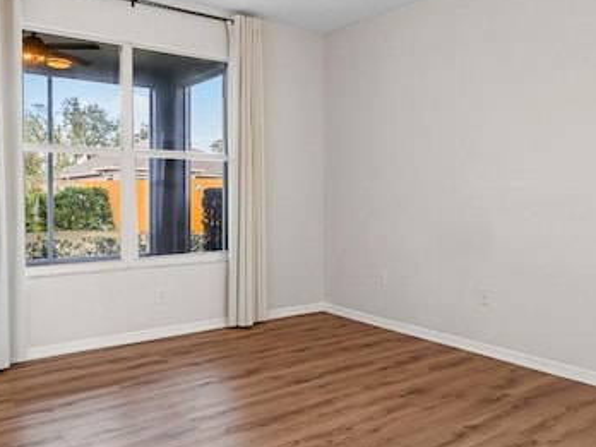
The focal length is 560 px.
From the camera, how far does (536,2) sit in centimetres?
365

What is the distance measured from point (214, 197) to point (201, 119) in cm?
72

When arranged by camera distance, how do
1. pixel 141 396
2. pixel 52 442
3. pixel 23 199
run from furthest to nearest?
1. pixel 23 199
2. pixel 141 396
3. pixel 52 442

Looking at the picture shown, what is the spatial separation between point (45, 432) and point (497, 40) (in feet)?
12.2

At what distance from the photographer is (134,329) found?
468 centimetres

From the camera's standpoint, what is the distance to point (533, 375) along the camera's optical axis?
11.9 ft

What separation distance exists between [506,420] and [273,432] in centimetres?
121

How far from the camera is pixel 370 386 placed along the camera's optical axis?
351cm

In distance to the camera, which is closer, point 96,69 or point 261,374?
point 261,374

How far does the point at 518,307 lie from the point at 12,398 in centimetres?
323

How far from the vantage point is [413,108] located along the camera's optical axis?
4.67 m

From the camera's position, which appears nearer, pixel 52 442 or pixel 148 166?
pixel 52 442

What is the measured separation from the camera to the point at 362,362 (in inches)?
157

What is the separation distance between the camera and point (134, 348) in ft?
14.6

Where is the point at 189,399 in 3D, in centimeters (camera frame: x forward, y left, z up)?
(334, 61, -100)

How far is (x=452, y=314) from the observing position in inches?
172

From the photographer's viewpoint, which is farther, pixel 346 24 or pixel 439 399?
pixel 346 24

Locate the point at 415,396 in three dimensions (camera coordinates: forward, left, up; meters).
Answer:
(3.32, -0.69, -1.00)

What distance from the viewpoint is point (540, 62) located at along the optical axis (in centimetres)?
365

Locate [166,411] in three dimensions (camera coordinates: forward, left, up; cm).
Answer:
(316, 70, -101)

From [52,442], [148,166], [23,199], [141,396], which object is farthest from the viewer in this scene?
[148,166]

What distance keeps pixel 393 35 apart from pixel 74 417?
12.3ft

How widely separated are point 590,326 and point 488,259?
33.2 inches
